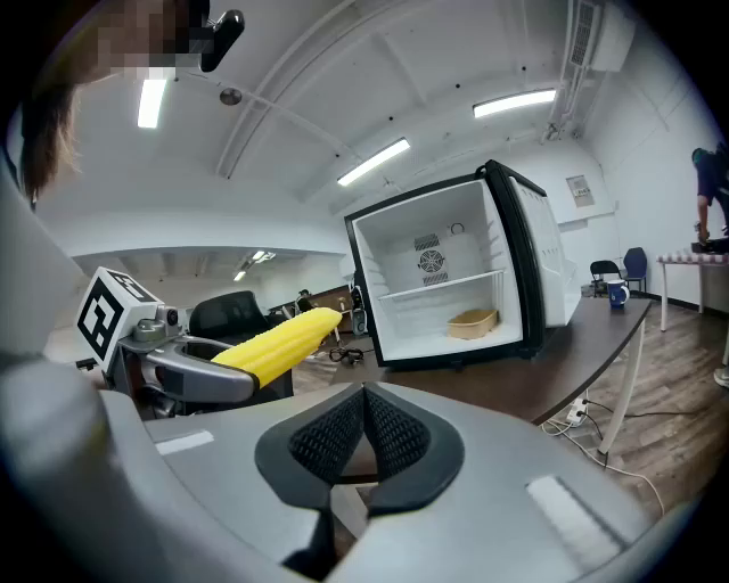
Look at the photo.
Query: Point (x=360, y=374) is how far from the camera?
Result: 55.2cm
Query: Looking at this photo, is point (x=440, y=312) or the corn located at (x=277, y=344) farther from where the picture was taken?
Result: point (x=440, y=312)
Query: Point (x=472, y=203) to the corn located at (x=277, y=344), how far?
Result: 62.0cm
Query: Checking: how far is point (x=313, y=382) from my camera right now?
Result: 207.4cm
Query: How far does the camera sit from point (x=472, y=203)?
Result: 46.0cm
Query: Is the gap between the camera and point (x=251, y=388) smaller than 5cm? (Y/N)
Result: N
